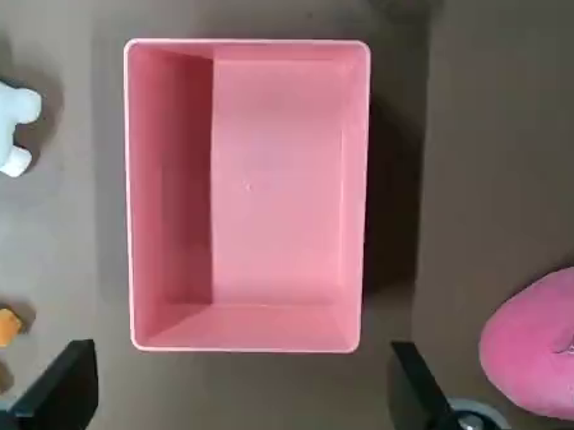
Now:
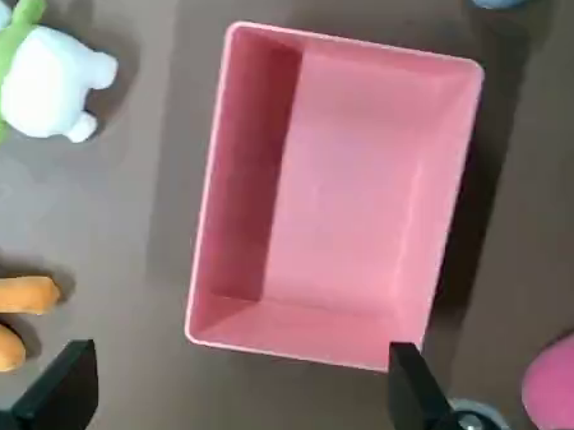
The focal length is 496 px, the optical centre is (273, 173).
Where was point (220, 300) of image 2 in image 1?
[166, 307]
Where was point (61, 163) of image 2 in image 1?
[4, 199]
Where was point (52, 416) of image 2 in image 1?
on the gripper
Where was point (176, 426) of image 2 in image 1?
out of view
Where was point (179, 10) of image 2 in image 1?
[91, 38]
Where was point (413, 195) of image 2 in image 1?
[342, 180]
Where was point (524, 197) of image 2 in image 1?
[450, 165]
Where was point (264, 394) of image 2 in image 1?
[232, 395]
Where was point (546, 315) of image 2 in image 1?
[493, 278]
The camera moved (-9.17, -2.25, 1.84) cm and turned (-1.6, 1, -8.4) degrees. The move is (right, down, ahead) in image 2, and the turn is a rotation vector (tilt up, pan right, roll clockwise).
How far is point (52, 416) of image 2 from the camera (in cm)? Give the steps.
Same point in image 1: it moves with the camera, so can't triangulate
Estimated depth ~ 11.4 cm
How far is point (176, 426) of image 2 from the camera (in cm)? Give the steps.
Same point in image 1: out of view, so can't triangulate
Estimated depth ~ 62.7 cm
